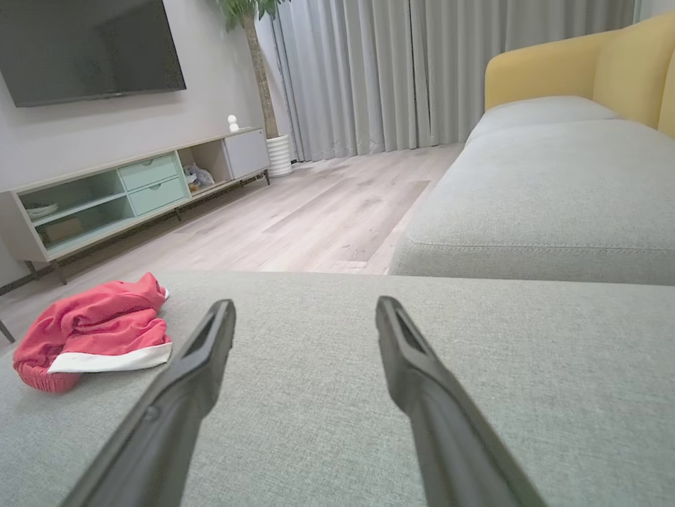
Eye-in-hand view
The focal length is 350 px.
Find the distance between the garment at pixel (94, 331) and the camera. Around 12.4 in.
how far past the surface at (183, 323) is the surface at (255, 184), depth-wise Around 114.0 in.
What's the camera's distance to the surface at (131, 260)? Around 72.0 in.
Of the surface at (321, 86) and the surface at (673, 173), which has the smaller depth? The surface at (673, 173).
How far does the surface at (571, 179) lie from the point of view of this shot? Around 26.4 in.
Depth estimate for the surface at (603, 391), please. Around 8.6 in.
